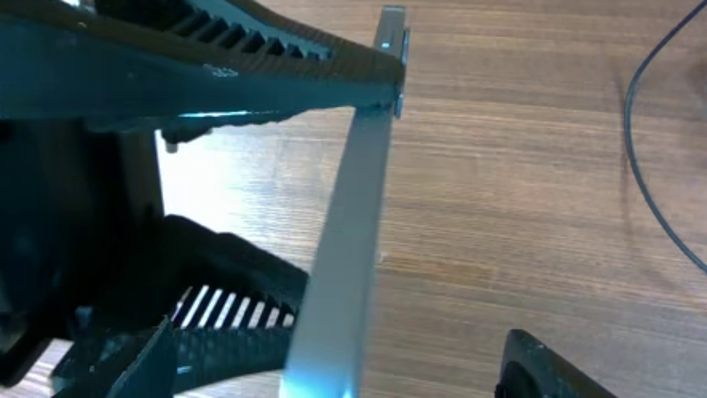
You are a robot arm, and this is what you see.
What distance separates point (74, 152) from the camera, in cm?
Approximately 12.9 centimetres
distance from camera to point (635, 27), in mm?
Approximately 456 millimetres
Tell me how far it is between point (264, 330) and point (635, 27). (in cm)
Approximately 45.6 centimetres
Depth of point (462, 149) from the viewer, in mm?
Approximately 448 millimetres
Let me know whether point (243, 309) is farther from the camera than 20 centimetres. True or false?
False
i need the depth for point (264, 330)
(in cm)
Approximately 14.4 centimetres
